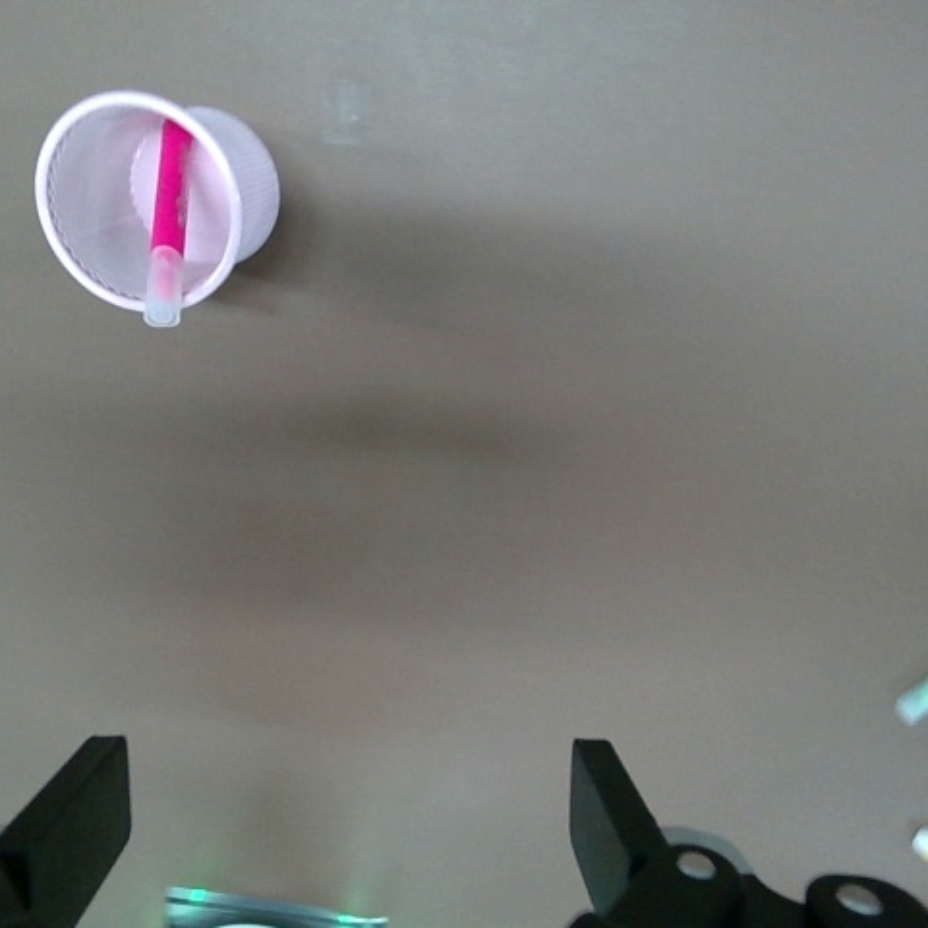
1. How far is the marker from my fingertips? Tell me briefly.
28.5 centimeters from the fingertips.
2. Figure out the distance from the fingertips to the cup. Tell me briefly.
It measures 27.3 centimeters.
